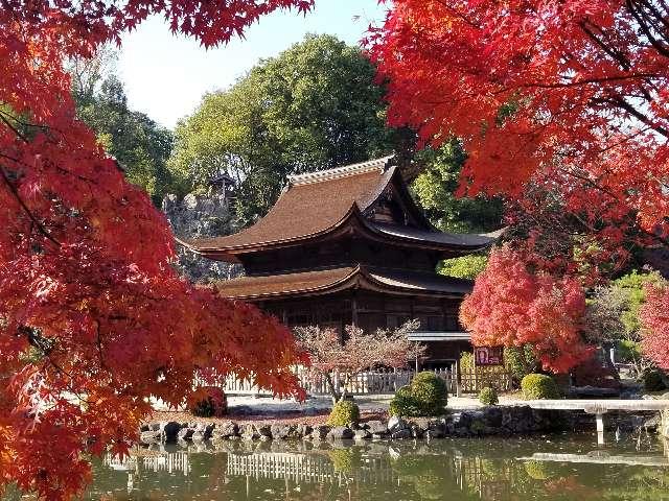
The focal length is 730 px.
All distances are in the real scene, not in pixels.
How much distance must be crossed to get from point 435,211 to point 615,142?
29.4 m

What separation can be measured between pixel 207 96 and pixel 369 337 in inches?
1195

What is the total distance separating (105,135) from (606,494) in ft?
114

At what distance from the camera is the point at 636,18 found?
5.32 m

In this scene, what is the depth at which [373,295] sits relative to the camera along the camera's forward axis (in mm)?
23281

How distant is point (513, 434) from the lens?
15609 millimetres

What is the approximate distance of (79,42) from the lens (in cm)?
539

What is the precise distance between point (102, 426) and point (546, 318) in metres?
14.9

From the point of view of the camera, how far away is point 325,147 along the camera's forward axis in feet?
135

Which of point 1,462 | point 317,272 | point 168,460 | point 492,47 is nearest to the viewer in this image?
point 1,462

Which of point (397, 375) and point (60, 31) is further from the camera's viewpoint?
point (397, 375)

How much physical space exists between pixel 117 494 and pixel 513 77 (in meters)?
8.05

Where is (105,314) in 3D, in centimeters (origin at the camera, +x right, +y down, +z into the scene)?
(-140, 39, 446)

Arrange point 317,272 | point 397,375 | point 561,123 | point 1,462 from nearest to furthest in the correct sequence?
point 1,462 < point 561,123 < point 397,375 < point 317,272

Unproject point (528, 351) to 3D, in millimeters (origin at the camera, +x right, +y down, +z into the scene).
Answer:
(5126, 2666, 19266)

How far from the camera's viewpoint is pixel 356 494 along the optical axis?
9.80 m

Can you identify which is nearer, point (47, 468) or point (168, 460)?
point (47, 468)

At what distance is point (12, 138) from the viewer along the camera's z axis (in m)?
4.72

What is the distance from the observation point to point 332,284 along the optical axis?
2147 centimetres

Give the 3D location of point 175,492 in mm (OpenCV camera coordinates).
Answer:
(-2239, 3398, 10234)

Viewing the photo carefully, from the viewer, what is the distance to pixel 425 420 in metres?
15.1

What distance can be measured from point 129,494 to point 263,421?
19.5 ft

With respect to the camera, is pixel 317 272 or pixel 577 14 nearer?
pixel 577 14
